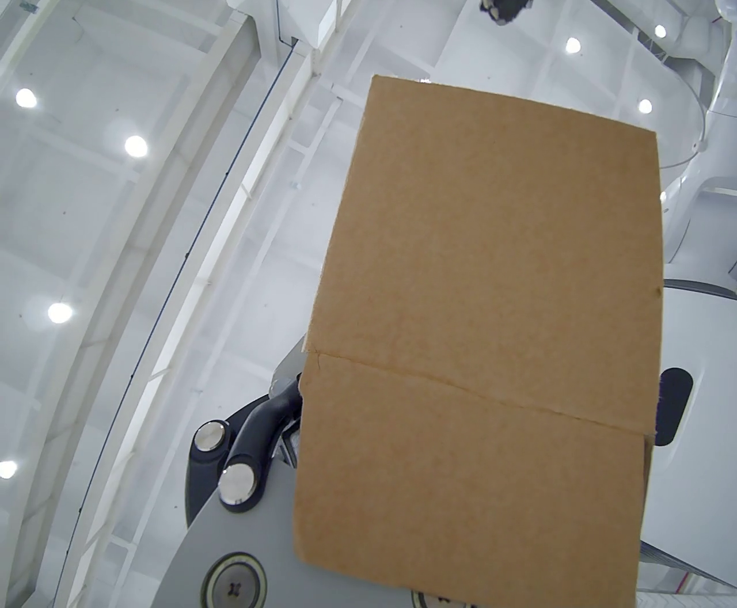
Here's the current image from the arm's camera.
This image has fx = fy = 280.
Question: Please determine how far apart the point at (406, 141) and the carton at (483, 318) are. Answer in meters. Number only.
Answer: 0.045

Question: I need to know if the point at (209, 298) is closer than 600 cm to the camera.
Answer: Yes

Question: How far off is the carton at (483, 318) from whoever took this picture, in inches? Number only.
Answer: 2.0

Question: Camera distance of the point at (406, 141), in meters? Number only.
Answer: 0.064

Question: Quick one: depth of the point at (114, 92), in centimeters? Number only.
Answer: 255.2

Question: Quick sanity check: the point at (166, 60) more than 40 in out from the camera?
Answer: Yes

